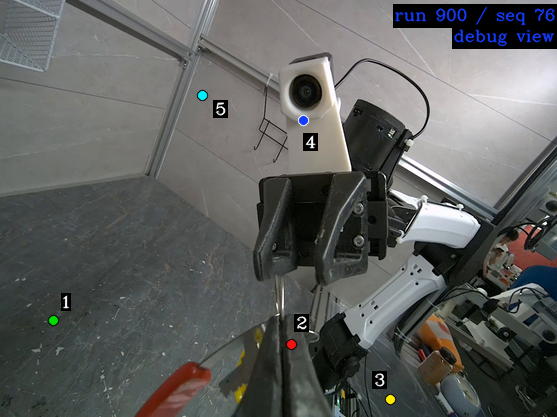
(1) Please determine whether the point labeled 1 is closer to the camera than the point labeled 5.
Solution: Yes
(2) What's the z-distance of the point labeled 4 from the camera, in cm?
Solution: Roughly 16.9 centimeters
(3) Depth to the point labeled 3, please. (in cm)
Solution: Roughly 57.9 centimeters
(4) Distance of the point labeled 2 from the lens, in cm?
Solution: Roughly 8.0 centimeters
